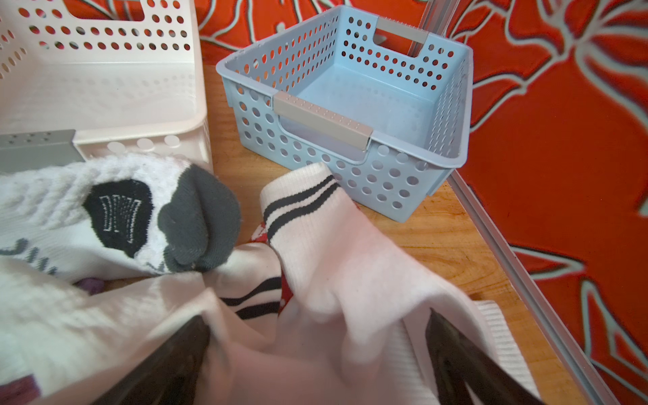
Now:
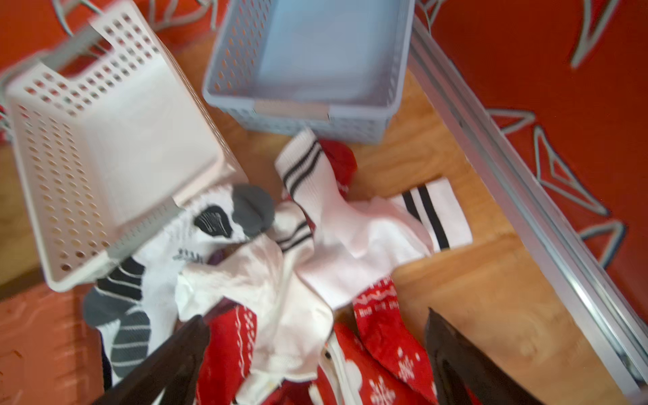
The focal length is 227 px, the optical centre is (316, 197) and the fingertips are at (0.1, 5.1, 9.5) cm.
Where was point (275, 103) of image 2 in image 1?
[305, 103]
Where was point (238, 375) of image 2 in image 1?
out of view
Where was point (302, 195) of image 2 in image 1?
[288, 236]
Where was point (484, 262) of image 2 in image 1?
out of view
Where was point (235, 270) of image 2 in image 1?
[99, 300]
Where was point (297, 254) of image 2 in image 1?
[242, 327]
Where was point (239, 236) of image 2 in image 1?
[152, 257]
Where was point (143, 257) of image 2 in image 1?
out of view
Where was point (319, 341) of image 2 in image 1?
out of view
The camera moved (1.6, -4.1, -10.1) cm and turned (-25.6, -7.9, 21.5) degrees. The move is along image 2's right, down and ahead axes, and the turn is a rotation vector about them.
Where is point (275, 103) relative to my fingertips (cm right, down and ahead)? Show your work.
Same point in image 1: (305, 103)
Lens distortion: small
Without the rotation = (305, 103) rotated by (25.6, 7.9, -21.5) degrees = (269, -41)
Disparity in y = -41 - 103 = -144 px
Pixels from centre = -41 - 197 = -238 px
Depth = (focal length * move down - pixels from centre * move ahead) / disparity = (227 * (-4.1) - (-238) * (-10.1)) / (-144) = (-930.7 - 2403.8) / (-144) = -3334.5 / (-144) = 23.2 cm
Right of the camera: about -4.2 cm
Down from the camera: about -8.9 cm
From the fingertips = (right, down, depth) - fingertips = (-4.2, -8.9, 23.2) - (0.1, 5.1, 9.5) = (-4.3, -14.0, 13.7) cm
Between the fingers? no
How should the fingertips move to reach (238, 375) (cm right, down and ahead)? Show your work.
Same point in image 1: out of view, so can't triangulate
Estimated depth: about 23.0 cm
Right of the camera: about -7.9 cm
Down from the camera: about 16.9 cm
From the fingertips = (right, down, depth) - fingertips = (-7.9, 16.9, 23.0) - (0.1, 5.1, 9.5) = (-8.0, 11.8, 13.5) cm
Between the fingers? no
